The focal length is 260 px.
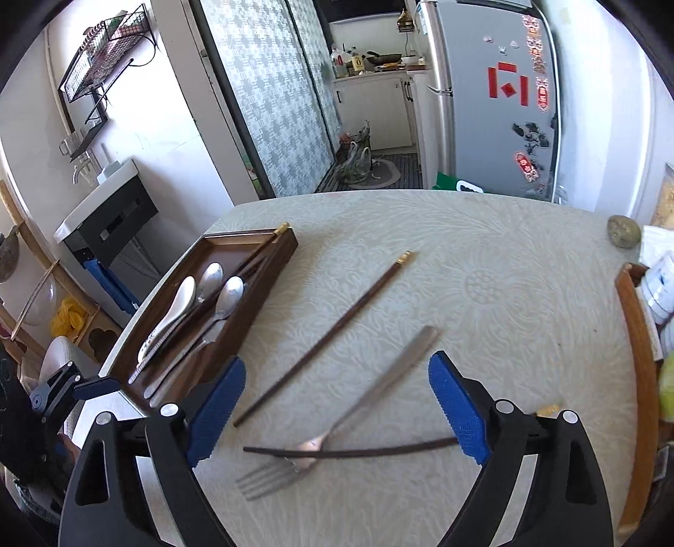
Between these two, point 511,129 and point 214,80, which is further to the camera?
point 214,80

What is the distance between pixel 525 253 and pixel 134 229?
3.678ft

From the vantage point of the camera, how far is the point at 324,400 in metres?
0.19

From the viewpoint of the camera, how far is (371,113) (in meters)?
1.70

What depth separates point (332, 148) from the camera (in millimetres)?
1670

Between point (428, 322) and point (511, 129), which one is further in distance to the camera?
point (511, 129)

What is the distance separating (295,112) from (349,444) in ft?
4.75

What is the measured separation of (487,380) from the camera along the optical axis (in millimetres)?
165

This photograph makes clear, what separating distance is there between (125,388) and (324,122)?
5.924 feet

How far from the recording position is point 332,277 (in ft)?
0.93

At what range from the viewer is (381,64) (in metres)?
1.48

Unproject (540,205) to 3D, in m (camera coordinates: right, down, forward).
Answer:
(0.307, -0.119, 0.286)

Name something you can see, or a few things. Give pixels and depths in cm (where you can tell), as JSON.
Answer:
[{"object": "stone", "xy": [624, 232]}, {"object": "white ceramic spoon", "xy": [173, 314], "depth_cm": 27.8}, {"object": "dark chopstick", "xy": [324, 337], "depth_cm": 22.8}, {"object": "metal fork", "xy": [337, 425], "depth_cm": 17.4}, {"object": "brown wooden tray", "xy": [270, 269], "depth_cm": 29.0}]

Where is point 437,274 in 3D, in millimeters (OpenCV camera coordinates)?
(103, -9, 250)

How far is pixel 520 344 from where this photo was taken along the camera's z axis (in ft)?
0.57

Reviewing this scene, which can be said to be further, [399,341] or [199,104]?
[199,104]

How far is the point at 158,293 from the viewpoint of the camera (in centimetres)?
30.9

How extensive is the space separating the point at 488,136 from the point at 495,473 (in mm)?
852
